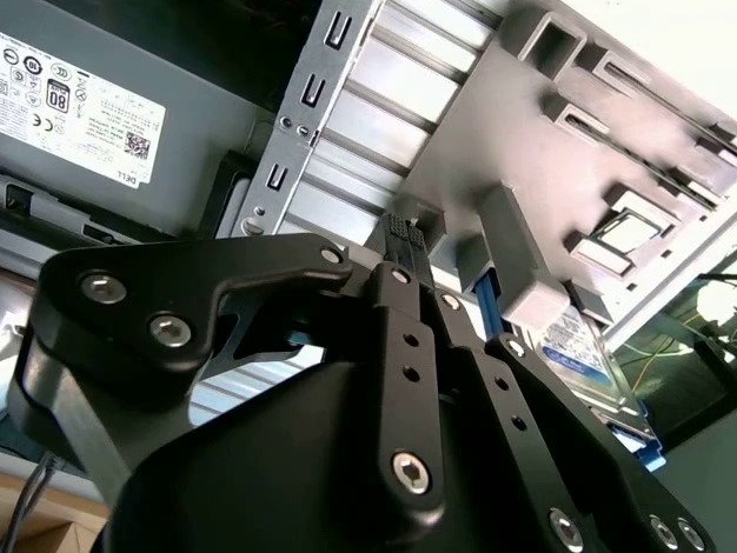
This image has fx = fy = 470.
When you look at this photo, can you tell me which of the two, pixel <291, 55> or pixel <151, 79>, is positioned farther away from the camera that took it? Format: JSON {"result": "pixel <291, 55>"}
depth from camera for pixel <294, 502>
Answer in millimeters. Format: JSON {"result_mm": 61}
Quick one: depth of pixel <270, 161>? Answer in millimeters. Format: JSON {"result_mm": 184}
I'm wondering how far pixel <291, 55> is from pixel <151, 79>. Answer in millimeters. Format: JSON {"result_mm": 111}
